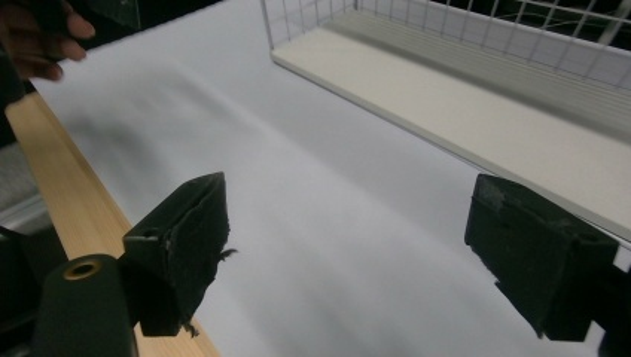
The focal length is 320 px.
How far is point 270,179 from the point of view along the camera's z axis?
0.273 metres

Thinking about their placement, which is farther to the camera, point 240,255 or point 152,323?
point 240,255

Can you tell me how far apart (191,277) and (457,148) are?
246 mm

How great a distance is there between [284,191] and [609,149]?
0.252 meters

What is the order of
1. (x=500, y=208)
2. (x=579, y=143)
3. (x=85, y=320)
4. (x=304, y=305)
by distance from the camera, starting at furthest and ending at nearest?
(x=579, y=143) > (x=304, y=305) > (x=500, y=208) > (x=85, y=320)

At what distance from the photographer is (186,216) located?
7.1cm

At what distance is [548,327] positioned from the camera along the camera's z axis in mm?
68

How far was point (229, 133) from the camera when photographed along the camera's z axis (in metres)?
0.316

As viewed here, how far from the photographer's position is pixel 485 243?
8.7cm

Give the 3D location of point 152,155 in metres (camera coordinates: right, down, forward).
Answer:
(-0.153, -0.021, 0.304)

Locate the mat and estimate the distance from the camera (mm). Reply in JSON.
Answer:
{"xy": [298, 194], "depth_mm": 260}

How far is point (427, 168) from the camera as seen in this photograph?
0.876ft

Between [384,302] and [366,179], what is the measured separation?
3.97 inches

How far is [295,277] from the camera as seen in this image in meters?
0.214

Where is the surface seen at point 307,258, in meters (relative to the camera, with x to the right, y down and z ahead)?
(-0.005, 0.055, 0.223)

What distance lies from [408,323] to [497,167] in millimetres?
139

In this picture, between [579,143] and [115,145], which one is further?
[115,145]

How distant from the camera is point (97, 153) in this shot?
31.1cm
